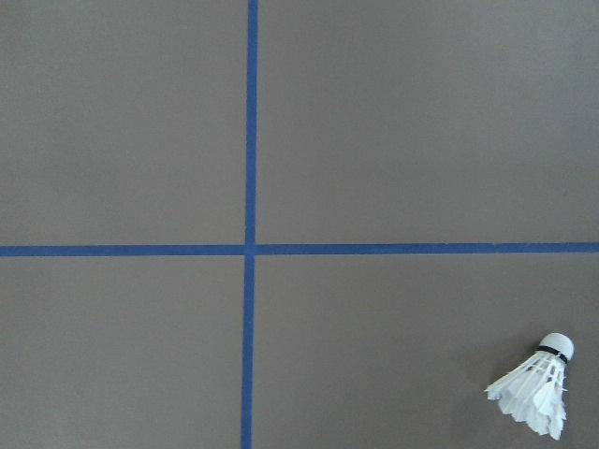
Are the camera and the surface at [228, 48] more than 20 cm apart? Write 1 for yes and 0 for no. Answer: 1
